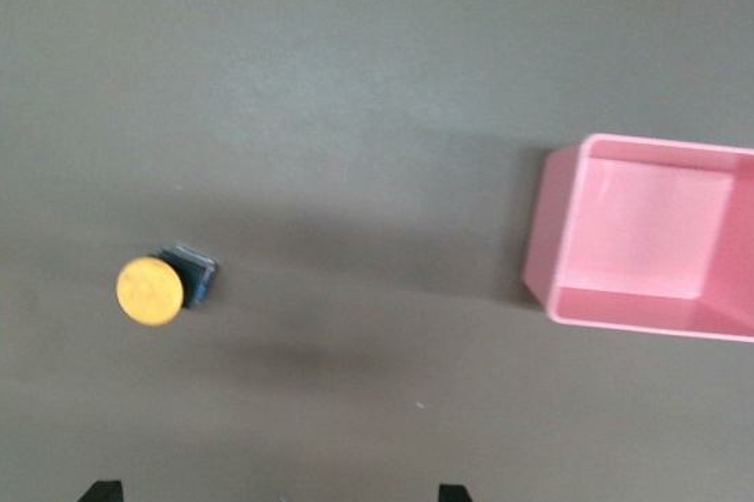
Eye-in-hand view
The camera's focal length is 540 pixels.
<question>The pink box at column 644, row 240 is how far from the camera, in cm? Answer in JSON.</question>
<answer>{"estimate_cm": 37.3}</answer>
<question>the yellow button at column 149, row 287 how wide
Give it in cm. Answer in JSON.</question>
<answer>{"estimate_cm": 4.0}</answer>
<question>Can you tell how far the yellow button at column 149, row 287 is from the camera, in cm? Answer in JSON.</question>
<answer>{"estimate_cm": 30.7}</answer>
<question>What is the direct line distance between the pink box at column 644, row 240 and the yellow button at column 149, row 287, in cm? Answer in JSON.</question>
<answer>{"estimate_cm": 33.4}</answer>
